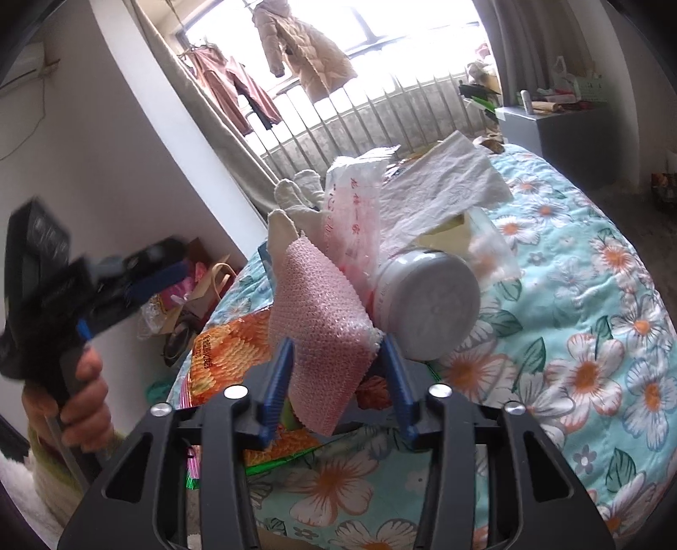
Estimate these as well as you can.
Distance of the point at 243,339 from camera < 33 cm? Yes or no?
Yes.

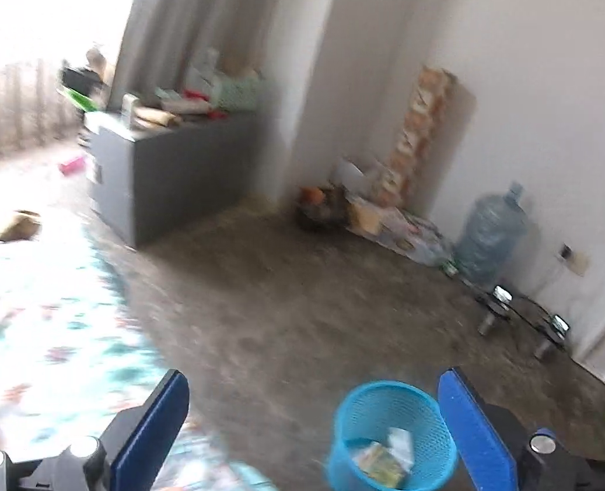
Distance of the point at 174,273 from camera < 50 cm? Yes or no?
No.

